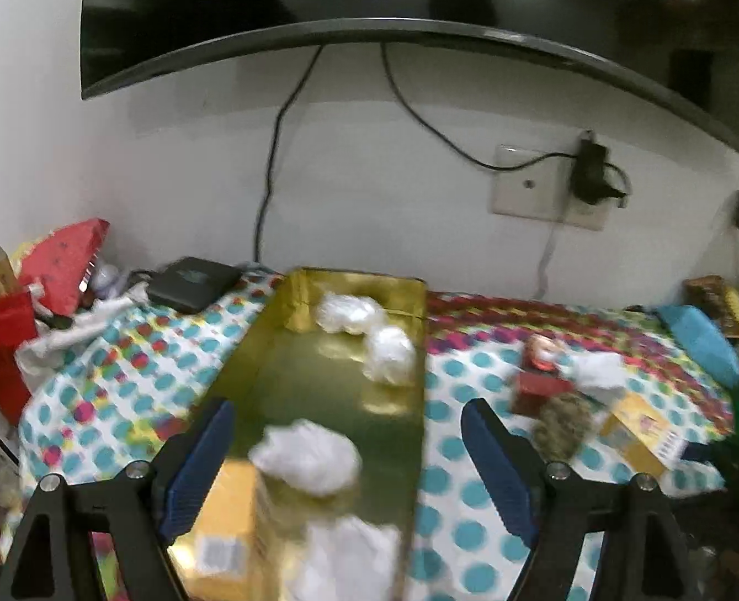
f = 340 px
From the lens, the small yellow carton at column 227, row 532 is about 132 mm away.
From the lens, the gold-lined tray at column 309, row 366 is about 320 mm away.
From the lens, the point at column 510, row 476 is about 73 mm away.
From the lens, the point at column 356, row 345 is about 349 mm away.
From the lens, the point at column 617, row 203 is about 341 mm away.
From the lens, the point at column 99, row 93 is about 255 mm away.
